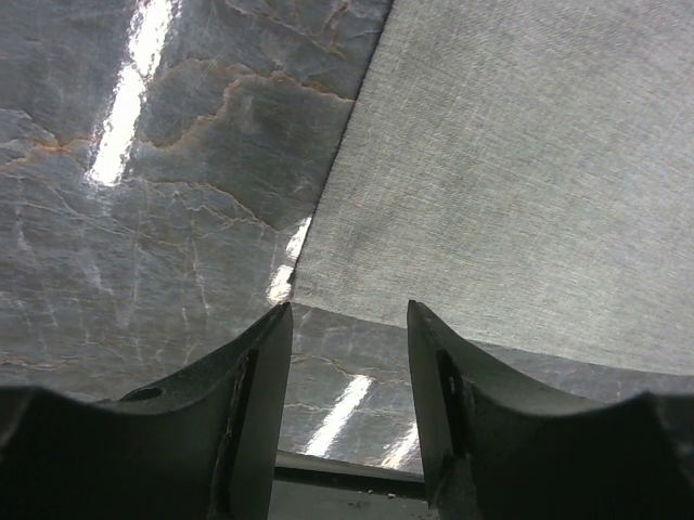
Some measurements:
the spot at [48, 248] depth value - 6.1 inches.
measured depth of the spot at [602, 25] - 6.3 inches.
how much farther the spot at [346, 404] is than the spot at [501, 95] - 2.6 inches.
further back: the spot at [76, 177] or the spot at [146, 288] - The spot at [146, 288].
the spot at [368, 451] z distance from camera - 10.1 inches.
